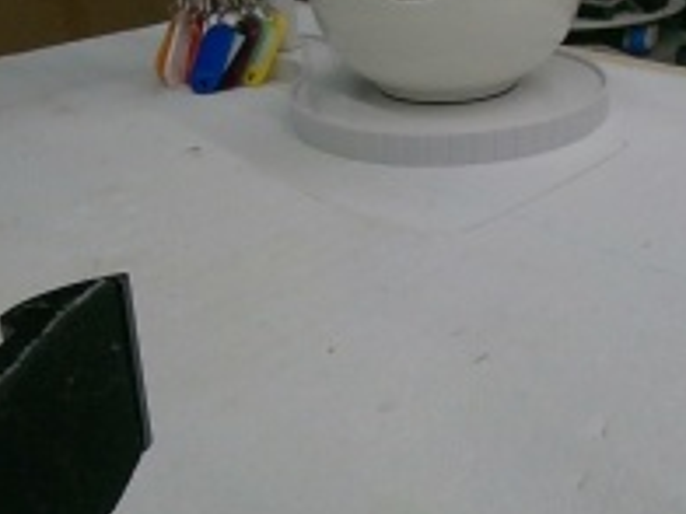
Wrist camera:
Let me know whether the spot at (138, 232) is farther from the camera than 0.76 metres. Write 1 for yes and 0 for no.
0
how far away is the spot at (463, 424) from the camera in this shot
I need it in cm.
19.0 centimetres
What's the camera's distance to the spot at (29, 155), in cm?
40.9 centimetres
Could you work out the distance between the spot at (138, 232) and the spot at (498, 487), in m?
0.194 metres
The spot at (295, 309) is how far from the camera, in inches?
9.7 inches
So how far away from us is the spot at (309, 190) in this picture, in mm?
332 millimetres
